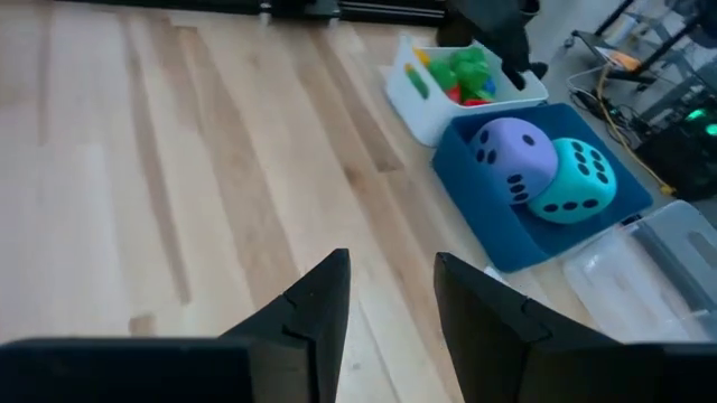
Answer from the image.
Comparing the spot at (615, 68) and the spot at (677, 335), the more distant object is the spot at (615, 68).
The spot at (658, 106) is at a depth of 264.9 cm.
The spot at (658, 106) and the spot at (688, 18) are 92.2 cm apart.
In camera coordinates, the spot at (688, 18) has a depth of 290.3 cm.
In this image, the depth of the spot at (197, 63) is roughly 42.7 cm.
